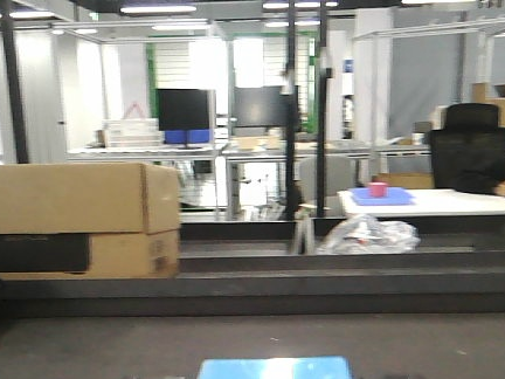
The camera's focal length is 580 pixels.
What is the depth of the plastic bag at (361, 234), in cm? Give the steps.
Actual size ~ 26.0 cm
Opposite edges: (328, 235), (416, 233)
Size in the image = sqrt((416 - 328)**2 + (235 - 233)**2) = 88 px
Distance from the camera = focal length * actual size / size in the image = 580 * 26.0 / 88 = 171.4 cm
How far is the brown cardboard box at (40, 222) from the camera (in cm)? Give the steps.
Actual size ~ 21.0 cm
Opposite edges: (40, 165), (40, 277)
Size in the image = 277 - 165 = 112 px
Distance from the camera = focal length * actual size / size in the image = 580 * 21.0 / 112 = 108.8 cm
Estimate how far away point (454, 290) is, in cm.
101.8
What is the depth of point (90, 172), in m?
1.048
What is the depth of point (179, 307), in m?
1.077
